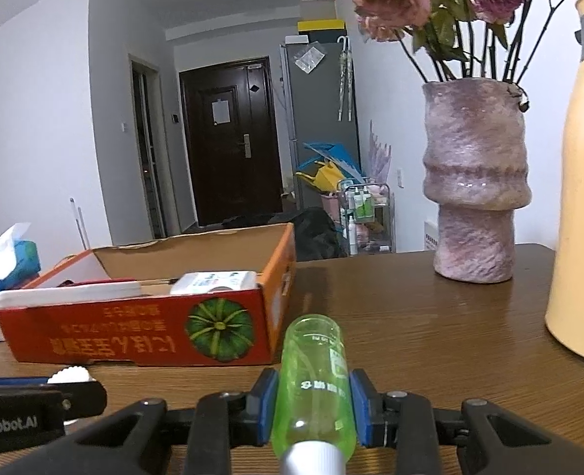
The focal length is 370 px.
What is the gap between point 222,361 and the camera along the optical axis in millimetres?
296

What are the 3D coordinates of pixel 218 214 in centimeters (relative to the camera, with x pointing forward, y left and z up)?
(482.8, 97.4, 31.3)

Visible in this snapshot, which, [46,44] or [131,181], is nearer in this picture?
[46,44]

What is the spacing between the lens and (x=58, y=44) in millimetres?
2220

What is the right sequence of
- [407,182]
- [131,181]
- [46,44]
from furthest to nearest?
[131,181] > [46,44] > [407,182]

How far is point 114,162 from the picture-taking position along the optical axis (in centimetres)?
279.0

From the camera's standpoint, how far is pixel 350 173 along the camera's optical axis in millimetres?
2305

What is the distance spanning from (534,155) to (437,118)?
42.8 cm

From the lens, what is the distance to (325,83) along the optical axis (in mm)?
2796

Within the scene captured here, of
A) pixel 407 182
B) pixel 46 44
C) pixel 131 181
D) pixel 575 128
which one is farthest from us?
pixel 131 181

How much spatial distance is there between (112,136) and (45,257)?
3.802 ft

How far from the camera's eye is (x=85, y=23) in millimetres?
2202

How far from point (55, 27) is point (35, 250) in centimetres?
292.1

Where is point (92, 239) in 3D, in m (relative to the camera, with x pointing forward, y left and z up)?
(2.614, 1.587, 0.029)

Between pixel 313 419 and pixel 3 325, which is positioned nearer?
pixel 313 419

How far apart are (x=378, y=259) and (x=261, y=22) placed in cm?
456.8

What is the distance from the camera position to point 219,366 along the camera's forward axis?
0.297 m

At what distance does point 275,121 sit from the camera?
14.923 ft

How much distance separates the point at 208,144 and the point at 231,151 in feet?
1.034

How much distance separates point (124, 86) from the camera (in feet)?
9.738

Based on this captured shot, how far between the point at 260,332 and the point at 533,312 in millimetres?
279

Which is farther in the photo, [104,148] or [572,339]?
[104,148]

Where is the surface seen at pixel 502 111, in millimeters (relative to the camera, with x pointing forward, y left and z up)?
(336, -223, 146)
